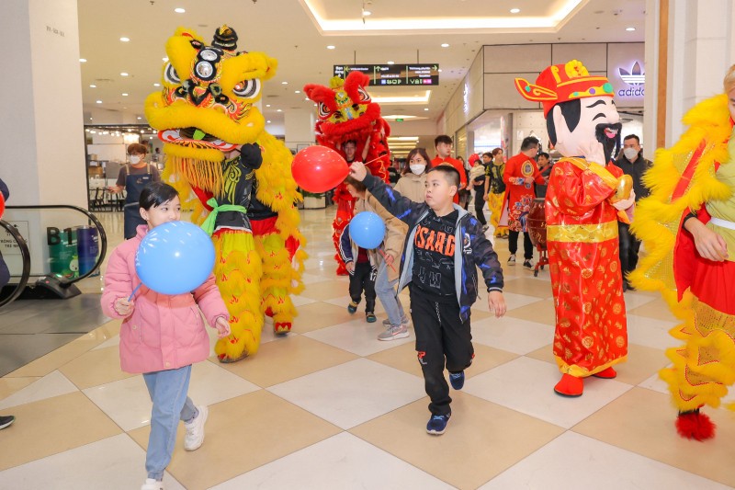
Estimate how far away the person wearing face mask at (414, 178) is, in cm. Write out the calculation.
Edges: (424, 148), (403, 196)
Real size: about 36.9 cm
Apparent size = sqrt((424 - 403)^2 + (196 - 148)^2) = 52 px
Focal length: about 540 px
Distance from the camera = focal length * real size / apparent size = 540 * 36.9 / 52 = 383.2 cm
